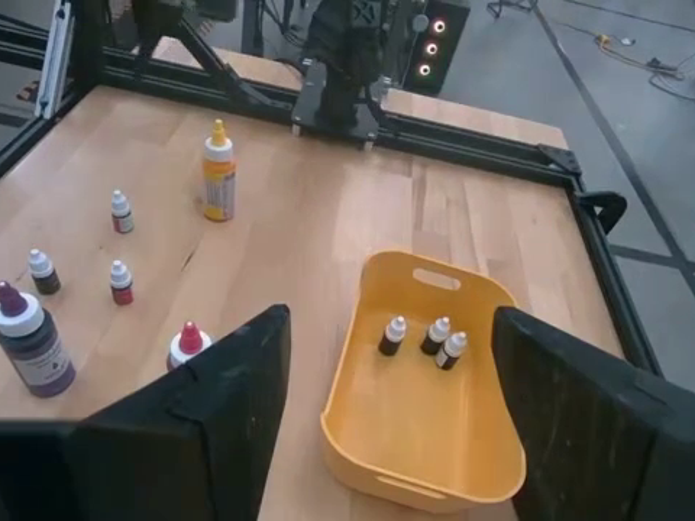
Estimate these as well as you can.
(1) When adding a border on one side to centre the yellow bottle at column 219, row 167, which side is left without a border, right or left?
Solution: right
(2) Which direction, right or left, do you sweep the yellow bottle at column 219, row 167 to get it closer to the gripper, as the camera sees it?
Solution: right
